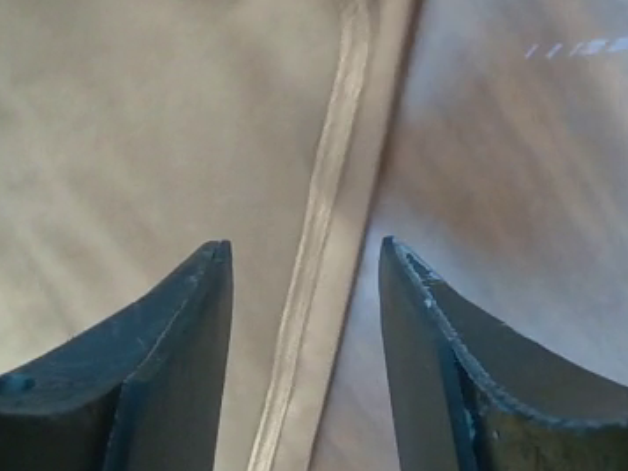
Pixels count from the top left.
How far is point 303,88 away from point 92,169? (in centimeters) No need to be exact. 8 cm
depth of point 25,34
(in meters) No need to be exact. 0.22 m
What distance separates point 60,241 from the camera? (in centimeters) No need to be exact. 24 cm
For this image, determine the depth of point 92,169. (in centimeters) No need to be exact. 22 cm
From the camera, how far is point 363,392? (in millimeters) 216 mm
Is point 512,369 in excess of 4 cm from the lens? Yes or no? yes
